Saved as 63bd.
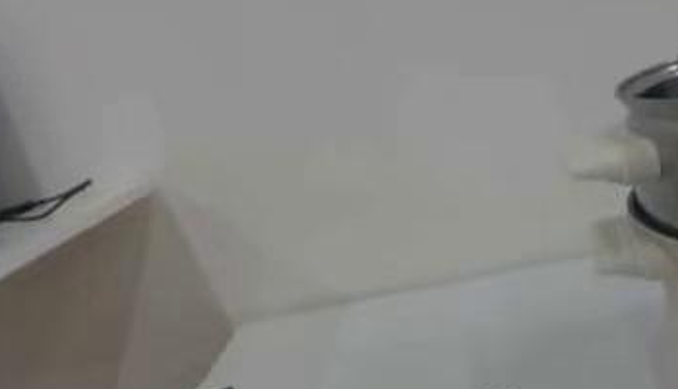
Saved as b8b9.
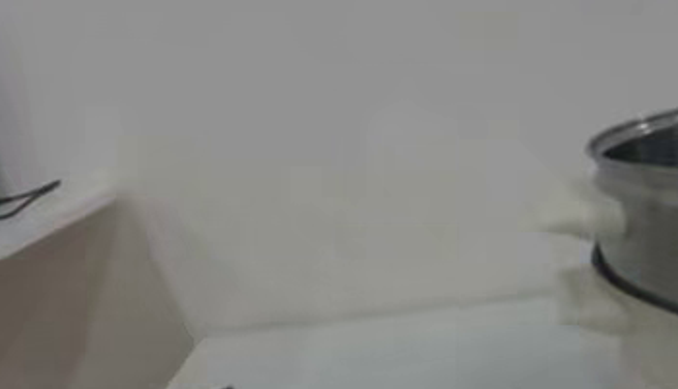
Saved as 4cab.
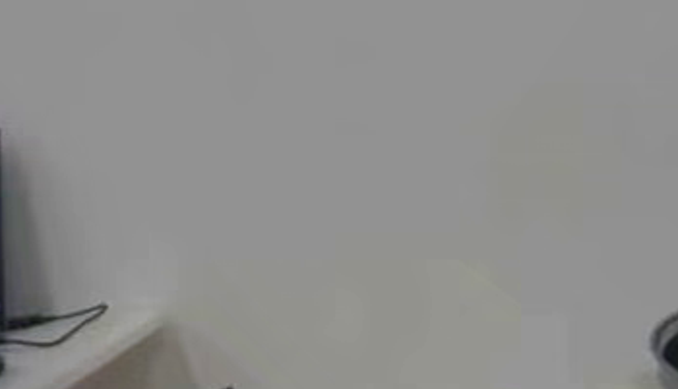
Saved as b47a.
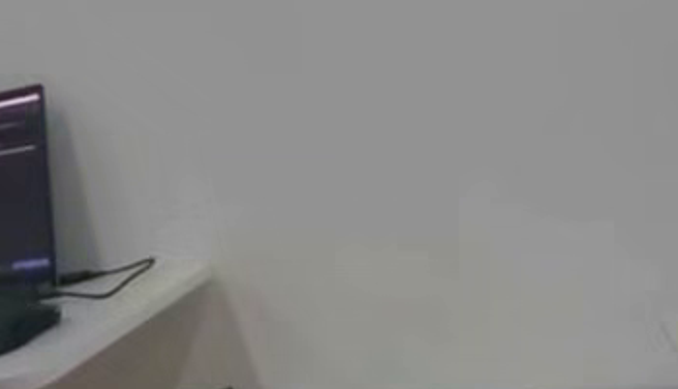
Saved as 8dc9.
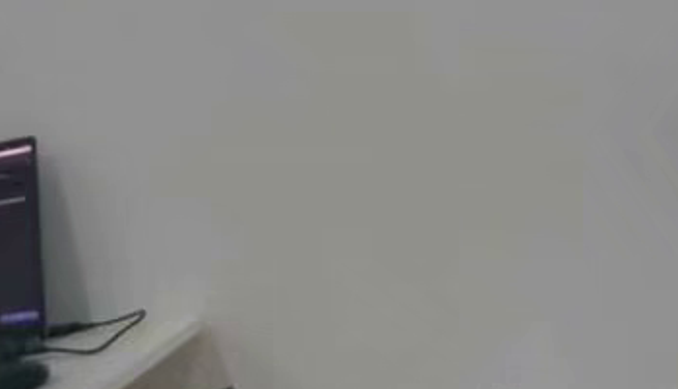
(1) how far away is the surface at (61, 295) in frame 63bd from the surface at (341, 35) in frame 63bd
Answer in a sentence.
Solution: I get 0.515 m.
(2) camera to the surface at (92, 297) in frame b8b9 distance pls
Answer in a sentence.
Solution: I'd say 0.826 m.
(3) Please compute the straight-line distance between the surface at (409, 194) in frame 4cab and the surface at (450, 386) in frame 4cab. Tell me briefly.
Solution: Around 0.229 m, point to point.
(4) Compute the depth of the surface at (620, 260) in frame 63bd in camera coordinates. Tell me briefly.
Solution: 0.376 m from the camera.
